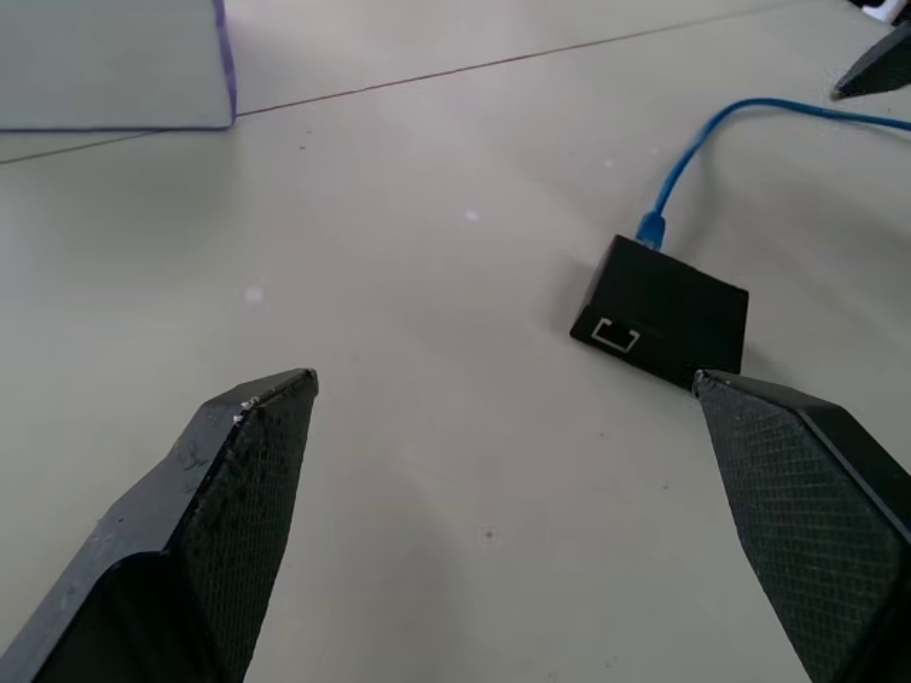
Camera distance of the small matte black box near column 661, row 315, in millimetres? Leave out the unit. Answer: 197
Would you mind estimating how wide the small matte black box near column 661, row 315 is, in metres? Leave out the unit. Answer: 0.057
